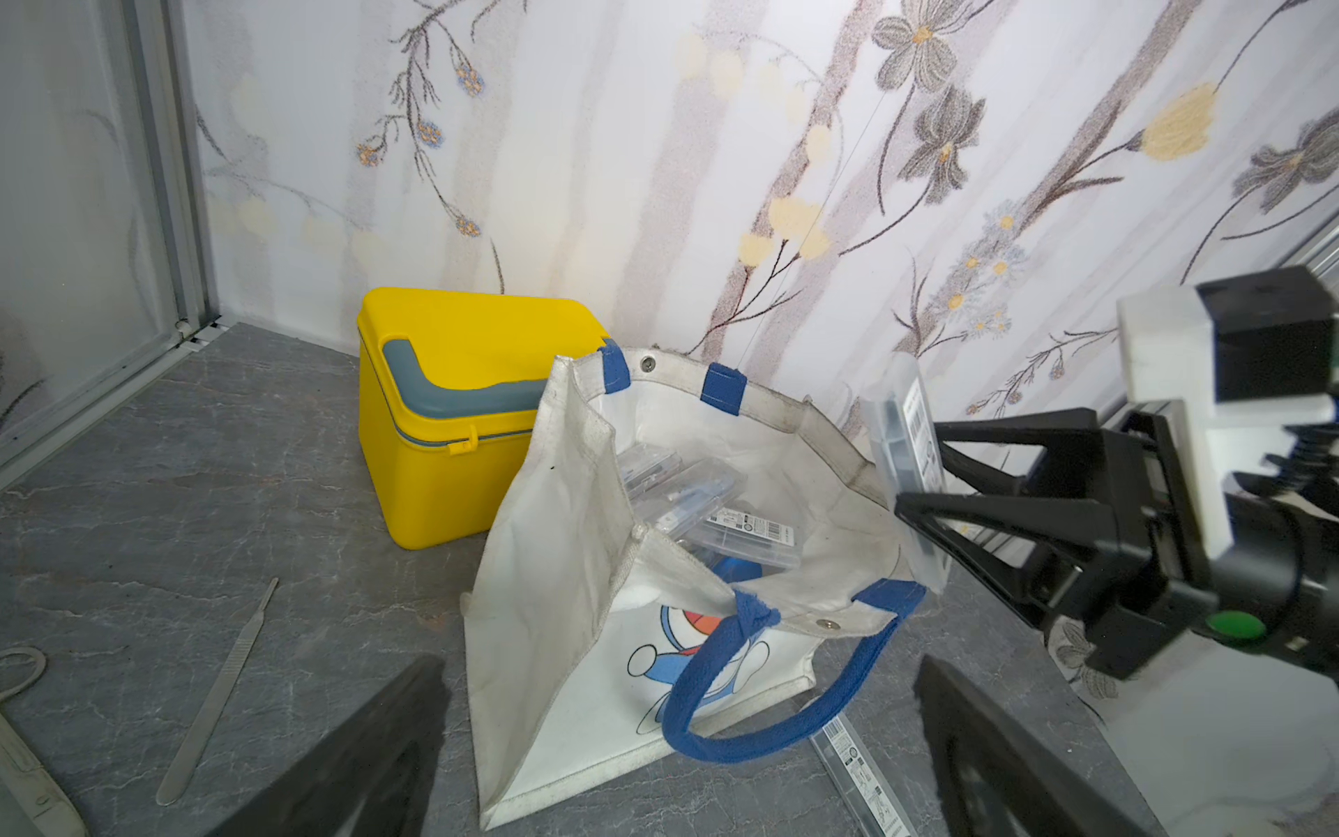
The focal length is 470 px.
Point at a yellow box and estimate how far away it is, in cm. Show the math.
Location: (457, 353)
Edges: (470, 534), (484, 294)
Size in the image = √((484 − 470)² + (534 − 294)²) = 240 px
Actual size ≈ 19.8 cm
Depth = focal length × actual size / size in the image = 470 × 19.8 / 240 = 38.8 cm
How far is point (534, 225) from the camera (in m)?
0.50
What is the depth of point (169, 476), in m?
0.35
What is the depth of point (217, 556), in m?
0.33
